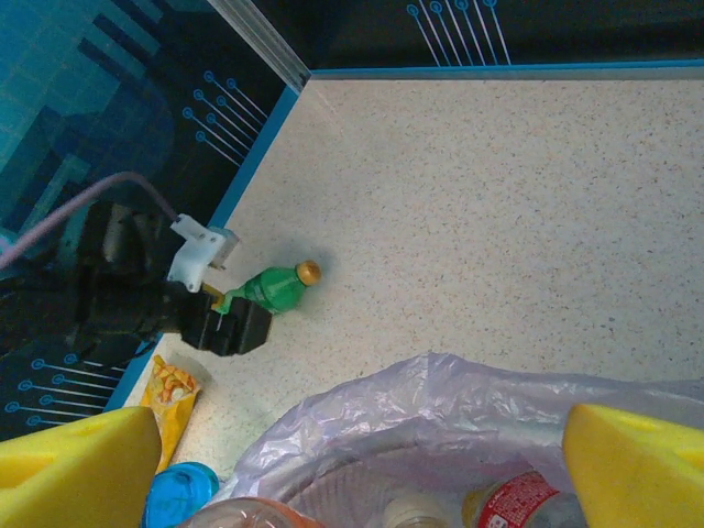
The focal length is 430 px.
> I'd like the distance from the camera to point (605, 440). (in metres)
The range from the camera to point (605, 440) is 0.080 metres.
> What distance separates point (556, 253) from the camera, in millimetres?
From the viewpoint of this photo, point (556, 253) is 421 millimetres away.
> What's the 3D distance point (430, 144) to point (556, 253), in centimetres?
The actual distance between point (430, 144) and point (556, 253) is close to 22.9 centimetres.
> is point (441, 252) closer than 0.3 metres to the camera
no
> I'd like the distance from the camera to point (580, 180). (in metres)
Point (580, 180) is at a depth of 0.436 metres.
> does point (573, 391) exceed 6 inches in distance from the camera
no
